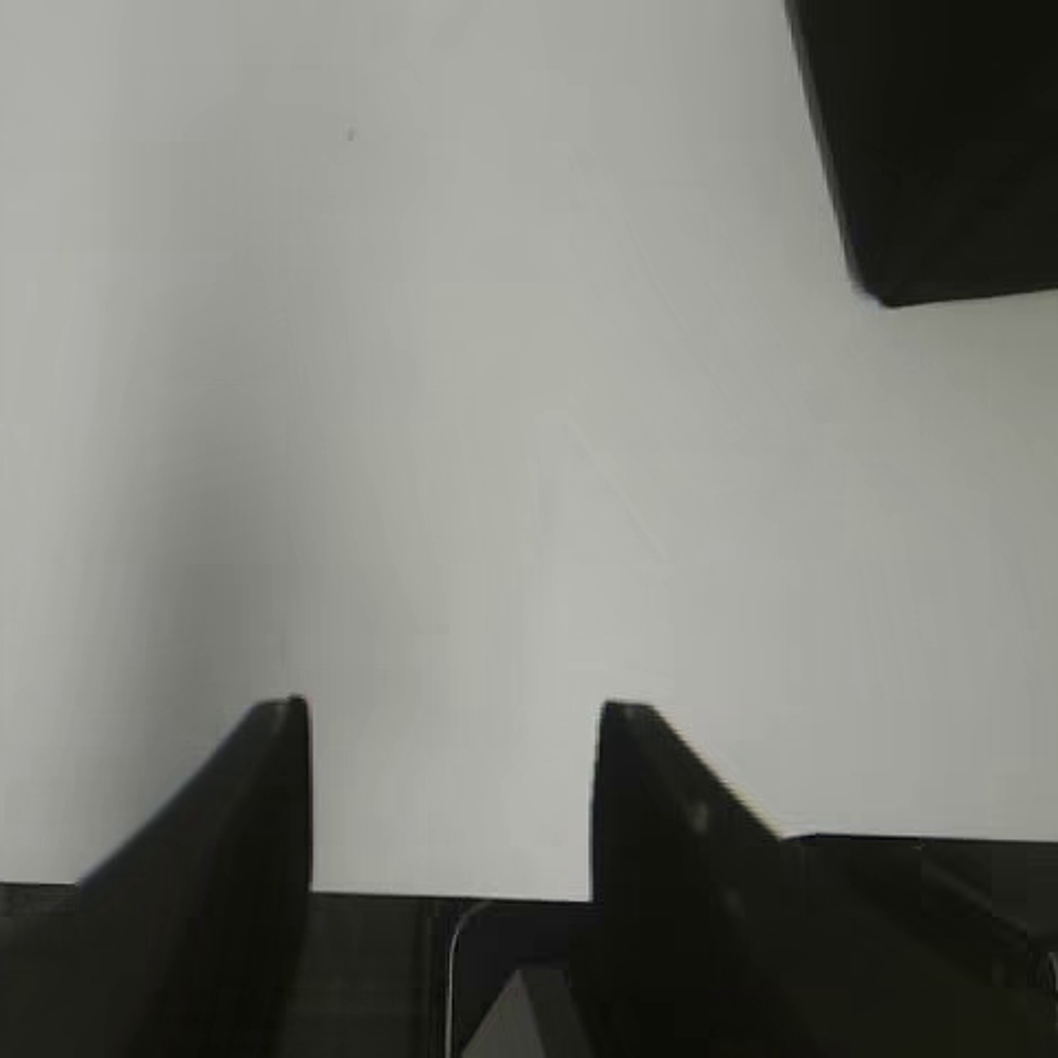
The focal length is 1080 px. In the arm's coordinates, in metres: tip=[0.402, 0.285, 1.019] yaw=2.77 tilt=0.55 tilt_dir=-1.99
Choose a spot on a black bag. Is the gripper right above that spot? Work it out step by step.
Black bag: pixel (979, 155)
Spot straight below the gripper: (417, 729)
Gap right in the picture ≈ 0.160 m
Gap up in the picture ≈ 0.168 m
Picture right, in the arm's axes = (cos(yaw), sin(yaw)) = (cos(2.77), sin(2.77)) = (-0.932, 0.363)
Picture up, in the arm's axes = (-sin(yaw), cos(yaw)) = (-0.363, -0.932)
Move = gap right × picture right + gap up × picture up = 0.160 × (-0.932, 0.363) + 0.168 × (-0.363, -0.932) = (-0.210, -0.098) m
New position = tip + move = (0.402, 0.285) + (-0.210, -0.098) = (0.192, 0.187) m
Distance to move = √((-0.210)² + (-0.098)²) = 0.232 m
Lined up (within 0.02 m)? 0.232 ≥ 0.02, so no
